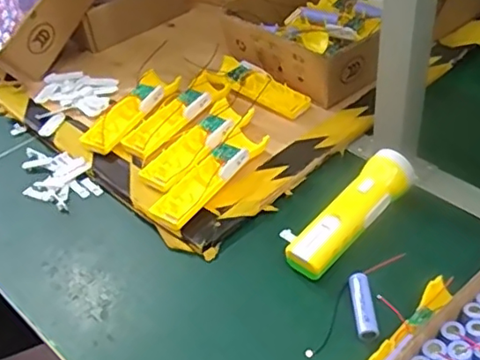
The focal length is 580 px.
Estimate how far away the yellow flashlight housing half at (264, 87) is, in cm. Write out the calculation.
Edge pixels: (220, 64), (304, 112)
Real size ~ 13.3 cm
Size in pixels = sqrt((304 - 220)**2 + (112 - 64)**2) = 97 px
Distance from the camera = focal length * real size / size in pixels = 580 * 13.3 / 97 = 79.5 cm
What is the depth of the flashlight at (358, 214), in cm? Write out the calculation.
Edge pixels: (405, 157), (293, 269)
Real size ~ 16.8 cm
Size in pixels = sqrt((405 - 293)**2 + (269 - 157)**2) = 158 px
Distance from the camera = focal length * real size / size in pixels = 580 * 16.8 / 158 = 61.7 cm
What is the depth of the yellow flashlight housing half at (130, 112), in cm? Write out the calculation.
Edge pixels: (97, 153), (177, 77)
Real size ~ 14.6 cm
Size in pixels = sqrt((177 - 97)**2 + (153 - 77)**2) = 110 px
Distance from the camera = focal length * real size / size in pixels = 580 * 14.6 / 110 = 77.0 cm
